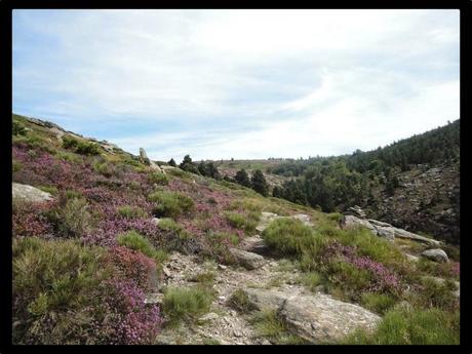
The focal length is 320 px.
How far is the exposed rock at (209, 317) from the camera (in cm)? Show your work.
Edges: (197, 320), (218, 315)
Physical span ~ 36.0 cm
Span in pixels = sqrt((218 - 197)**2 + (320 - 315)**2) = 22 px
Depth = focal length * physical span / span in pixels = 320 * 36.0 / 22 = 523.6 cm
